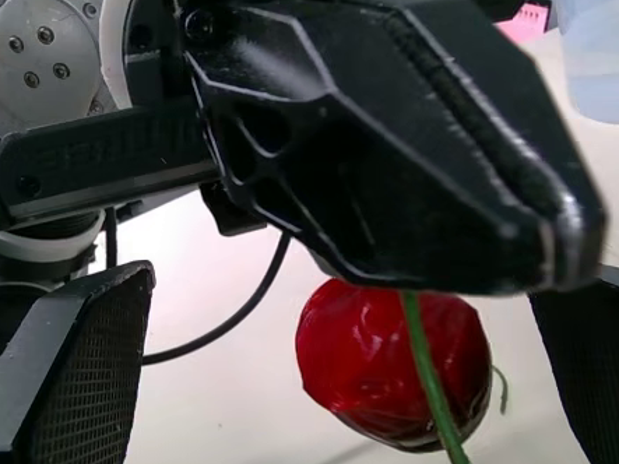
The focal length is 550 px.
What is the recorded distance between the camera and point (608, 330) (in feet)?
0.247

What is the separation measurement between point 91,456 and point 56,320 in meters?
0.018

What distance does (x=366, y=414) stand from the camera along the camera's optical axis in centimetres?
8.4

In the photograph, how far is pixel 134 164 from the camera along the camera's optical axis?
10.6cm

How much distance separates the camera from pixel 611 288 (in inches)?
2.91

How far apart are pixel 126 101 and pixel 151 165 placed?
0.013 metres

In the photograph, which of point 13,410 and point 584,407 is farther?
point 584,407

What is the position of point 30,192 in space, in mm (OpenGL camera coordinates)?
(-56, 8, -107)

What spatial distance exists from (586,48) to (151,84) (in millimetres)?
506

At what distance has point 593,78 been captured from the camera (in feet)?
1.658

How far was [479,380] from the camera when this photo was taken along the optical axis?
85mm

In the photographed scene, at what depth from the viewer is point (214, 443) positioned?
33.3cm

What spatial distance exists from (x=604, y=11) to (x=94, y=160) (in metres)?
0.500

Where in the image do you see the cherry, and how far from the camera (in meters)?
[394, 365], 0.082 meters

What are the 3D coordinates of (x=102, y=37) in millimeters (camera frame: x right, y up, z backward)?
(-38, 36, -99)

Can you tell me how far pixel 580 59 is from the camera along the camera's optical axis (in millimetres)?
511

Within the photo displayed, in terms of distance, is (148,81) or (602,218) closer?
(602,218)

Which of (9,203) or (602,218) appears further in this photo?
(9,203)
